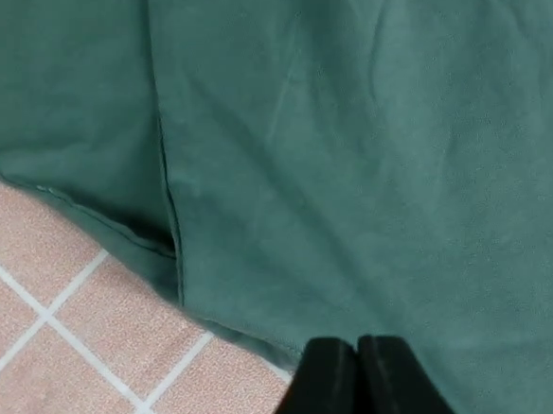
measured depth of the spot at pixel x=447, y=413 (inches) ... 4
the spot at pixel x=432, y=59 depth (inches) ... 12
the spot at pixel x=237, y=264 depth from viewpoint (inches) ... 12
line length the spot at pixel x=246, y=86 to the spot at pixel x=432, y=59 (inches) ... 3
the spot at pixel x=138, y=397 z distance from camera (inches) ... 12
the spot at pixel x=336, y=83 observed depth (inches) ... 13
the spot at pixel x=336, y=83 distance from the spot at pixel x=138, y=397 (inches) ... 5
